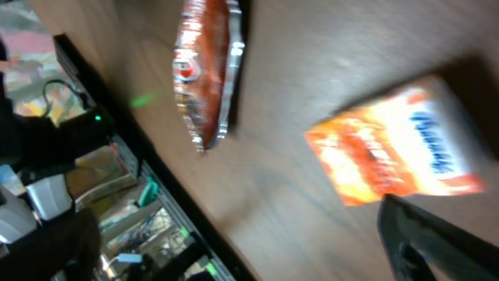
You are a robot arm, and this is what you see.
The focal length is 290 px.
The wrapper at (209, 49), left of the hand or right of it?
left
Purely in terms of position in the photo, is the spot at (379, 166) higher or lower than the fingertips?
higher
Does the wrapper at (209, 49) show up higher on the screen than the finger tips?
yes
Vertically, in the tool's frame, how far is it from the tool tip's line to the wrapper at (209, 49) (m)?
up by 0.028 m
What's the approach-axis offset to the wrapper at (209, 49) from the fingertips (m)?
0.144 m
